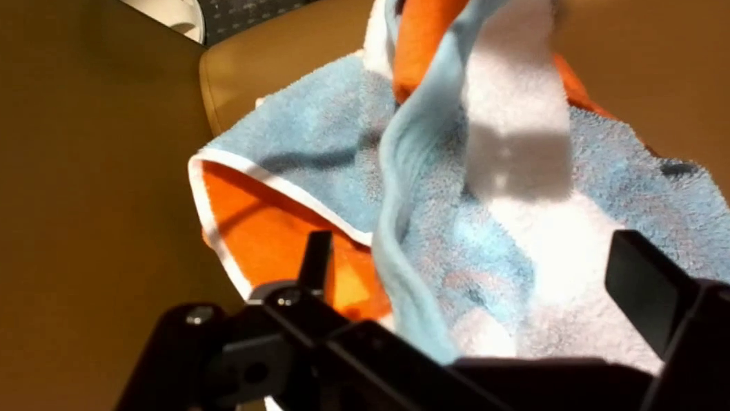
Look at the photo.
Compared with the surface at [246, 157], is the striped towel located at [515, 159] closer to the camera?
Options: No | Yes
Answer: Yes
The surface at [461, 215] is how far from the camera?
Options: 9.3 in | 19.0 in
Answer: 9.3 in
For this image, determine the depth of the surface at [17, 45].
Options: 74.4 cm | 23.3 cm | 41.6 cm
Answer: 23.3 cm
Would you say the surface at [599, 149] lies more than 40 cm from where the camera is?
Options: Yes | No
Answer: No
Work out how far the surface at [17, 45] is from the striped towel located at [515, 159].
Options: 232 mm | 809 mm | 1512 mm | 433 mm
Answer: 232 mm
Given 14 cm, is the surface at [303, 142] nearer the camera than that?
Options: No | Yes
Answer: No
